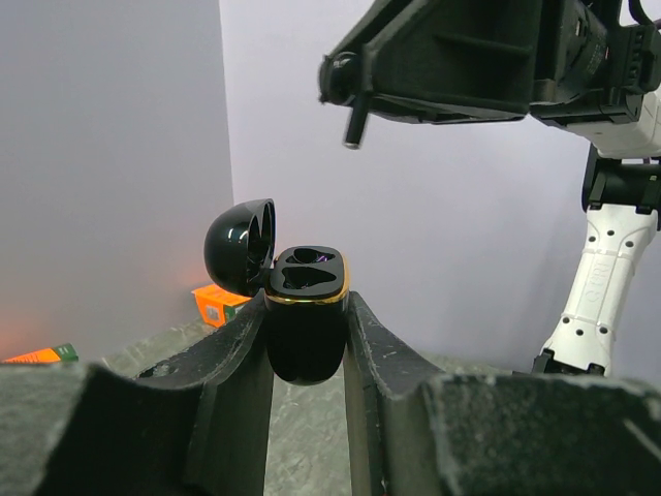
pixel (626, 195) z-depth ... 0.450 m.
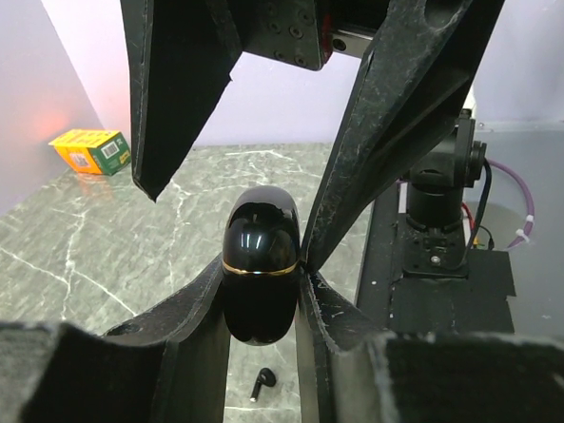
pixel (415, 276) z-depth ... 0.419 m.
